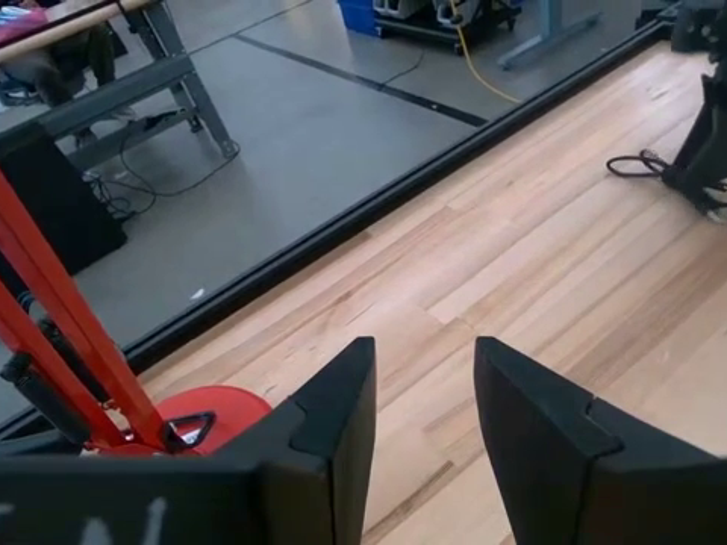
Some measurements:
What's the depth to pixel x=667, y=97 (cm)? 53.5
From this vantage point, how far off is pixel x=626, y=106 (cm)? 54.1
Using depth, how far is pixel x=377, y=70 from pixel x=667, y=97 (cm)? 294.3
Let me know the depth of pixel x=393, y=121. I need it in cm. 264.1
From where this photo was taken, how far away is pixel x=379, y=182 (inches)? 87.2
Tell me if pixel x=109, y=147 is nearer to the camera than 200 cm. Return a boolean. false
